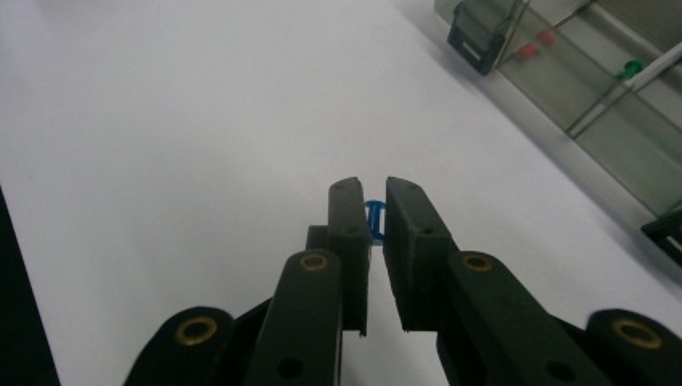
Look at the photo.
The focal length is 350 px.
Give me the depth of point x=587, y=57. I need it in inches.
roughly 4.8 in
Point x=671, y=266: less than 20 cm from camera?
yep
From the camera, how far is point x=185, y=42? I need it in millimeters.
roughly 201 mm
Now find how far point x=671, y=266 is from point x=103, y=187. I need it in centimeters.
roughly 25.7 cm
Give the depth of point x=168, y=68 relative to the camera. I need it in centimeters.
roughly 19.7 cm
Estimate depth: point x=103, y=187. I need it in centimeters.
roughly 17.8 cm
